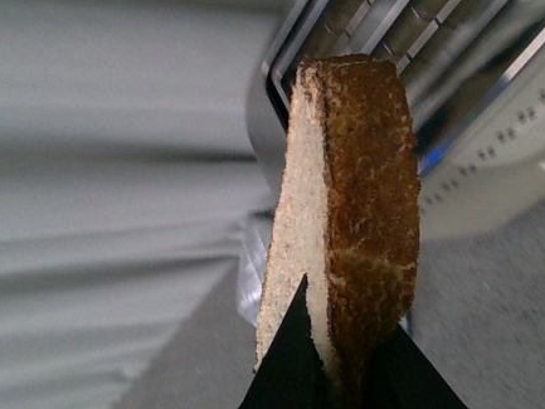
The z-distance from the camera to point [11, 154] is 44.4 cm.
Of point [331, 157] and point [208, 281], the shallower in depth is point [331, 157].
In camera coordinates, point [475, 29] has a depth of 21.0 cm.
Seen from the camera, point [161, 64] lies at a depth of 37.7 cm.
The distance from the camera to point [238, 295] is 67.8 cm.
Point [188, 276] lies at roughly 73.6 cm from the camera.
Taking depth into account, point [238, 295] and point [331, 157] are 61.6 cm apart.
